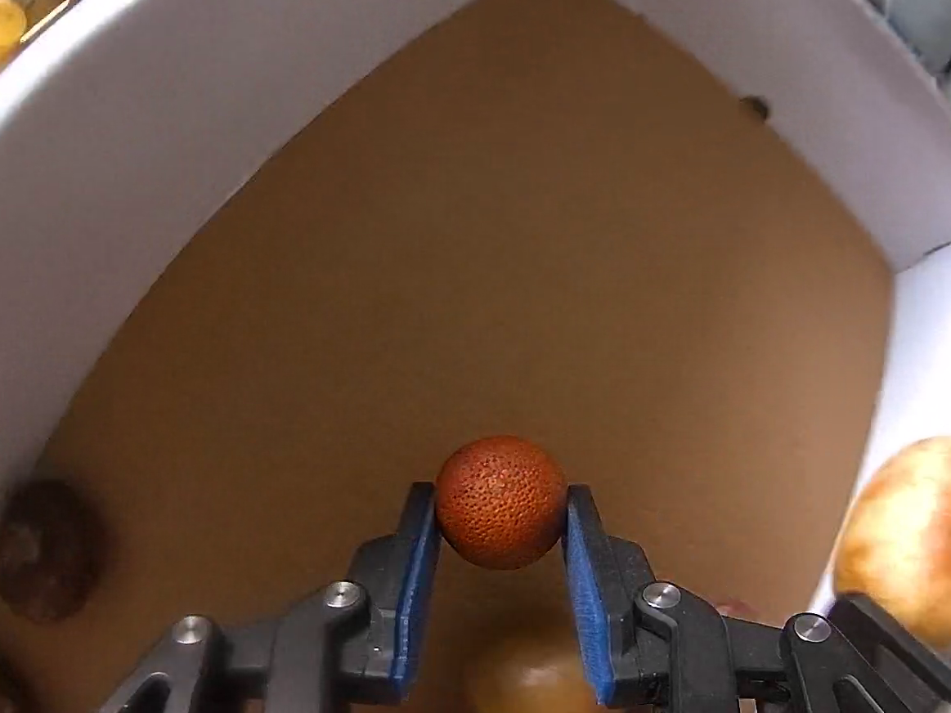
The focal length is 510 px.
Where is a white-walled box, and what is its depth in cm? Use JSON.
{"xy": [195, 42], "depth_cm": 7.8}
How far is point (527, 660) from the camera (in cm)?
11.5
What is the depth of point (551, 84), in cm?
18.5
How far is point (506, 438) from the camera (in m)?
0.12
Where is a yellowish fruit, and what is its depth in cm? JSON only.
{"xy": [542, 700], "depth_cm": 10.7}
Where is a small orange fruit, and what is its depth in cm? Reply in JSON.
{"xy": [501, 501], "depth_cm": 10.8}
